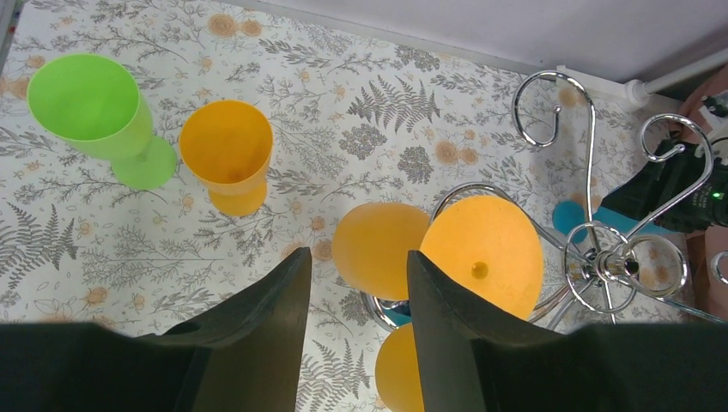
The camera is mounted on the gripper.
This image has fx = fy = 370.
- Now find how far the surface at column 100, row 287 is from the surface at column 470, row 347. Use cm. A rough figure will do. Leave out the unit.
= 50
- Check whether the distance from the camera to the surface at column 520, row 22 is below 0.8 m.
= Yes.
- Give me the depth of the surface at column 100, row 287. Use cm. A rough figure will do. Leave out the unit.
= 43
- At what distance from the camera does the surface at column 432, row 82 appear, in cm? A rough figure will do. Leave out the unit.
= 62
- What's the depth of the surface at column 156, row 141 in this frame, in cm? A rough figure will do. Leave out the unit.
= 48
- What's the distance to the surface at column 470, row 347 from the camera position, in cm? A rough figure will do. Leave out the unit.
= 6
